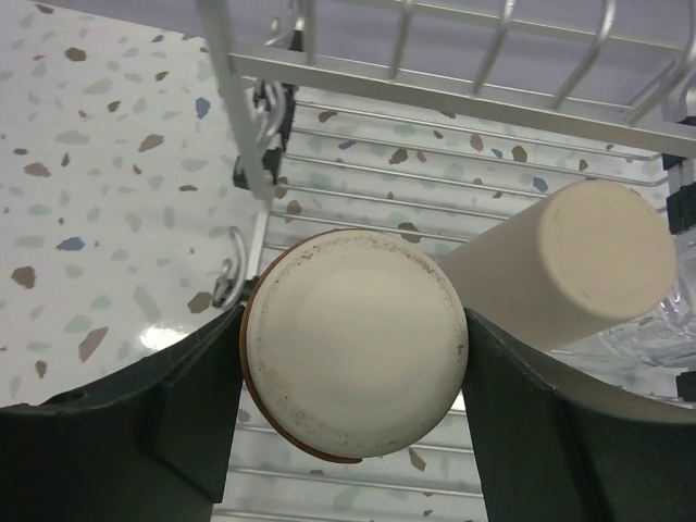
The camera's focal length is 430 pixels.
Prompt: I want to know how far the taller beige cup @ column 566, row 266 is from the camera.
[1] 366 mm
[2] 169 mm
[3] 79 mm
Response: 2

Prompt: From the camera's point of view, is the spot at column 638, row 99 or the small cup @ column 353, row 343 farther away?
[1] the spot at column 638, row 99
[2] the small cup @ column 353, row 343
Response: 1

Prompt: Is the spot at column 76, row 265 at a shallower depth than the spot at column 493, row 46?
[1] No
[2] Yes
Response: 1

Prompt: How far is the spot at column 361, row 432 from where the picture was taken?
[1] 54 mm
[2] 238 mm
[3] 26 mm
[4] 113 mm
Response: 4

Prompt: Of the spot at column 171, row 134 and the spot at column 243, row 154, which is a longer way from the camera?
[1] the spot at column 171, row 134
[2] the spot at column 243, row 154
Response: 1

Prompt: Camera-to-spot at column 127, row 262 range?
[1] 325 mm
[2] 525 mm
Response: 1

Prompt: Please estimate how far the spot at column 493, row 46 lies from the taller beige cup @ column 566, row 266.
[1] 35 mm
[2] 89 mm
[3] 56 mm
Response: 2

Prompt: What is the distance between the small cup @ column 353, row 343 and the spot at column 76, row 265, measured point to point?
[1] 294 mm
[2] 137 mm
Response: 1

